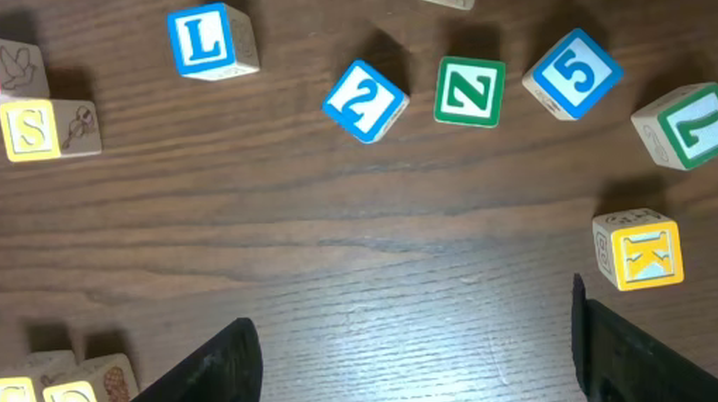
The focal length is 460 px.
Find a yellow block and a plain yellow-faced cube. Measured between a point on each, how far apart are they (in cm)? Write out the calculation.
Yellow block: at (26, 115), depth: about 23.1 cm
Plain yellow-faced cube: at (637, 234), depth: about 21.1 cm
Difference across the image: about 30.7 cm
Depth difference = 23.1 - 21.1 = 2.0 cm
Distance = sqrt(difference across the image^2 + depth difference^2) = sqrt(30.7^2 + 2.0^2) = 30.8 cm
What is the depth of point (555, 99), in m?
0.206
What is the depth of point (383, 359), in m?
0.263
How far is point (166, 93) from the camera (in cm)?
25.4
